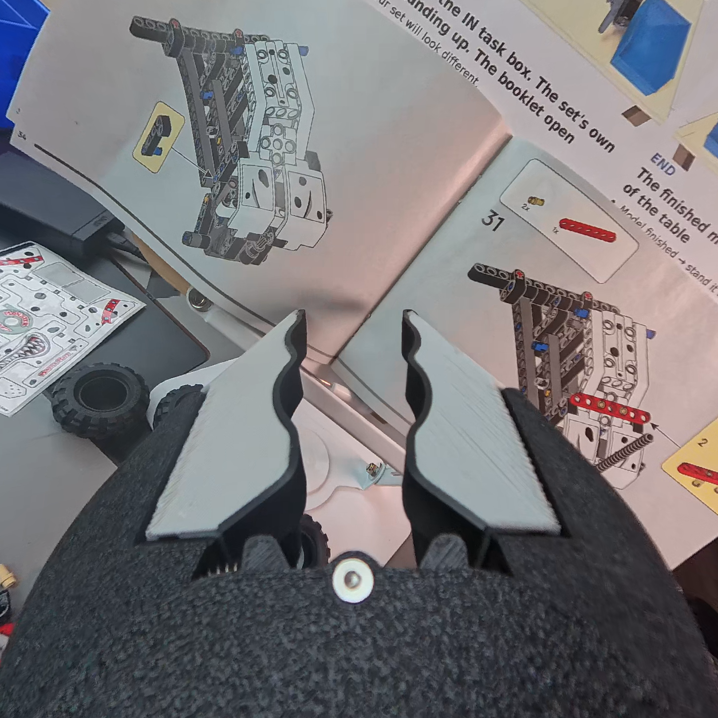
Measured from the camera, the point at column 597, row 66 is 0.134 metres away.
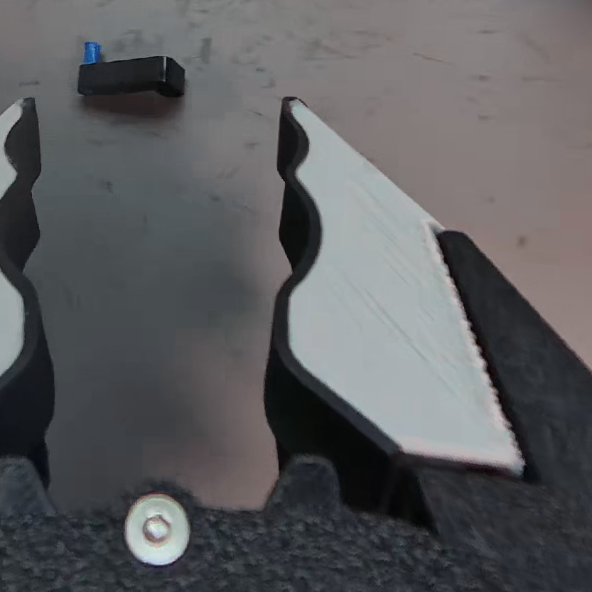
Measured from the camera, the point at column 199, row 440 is 0.170 metres away.
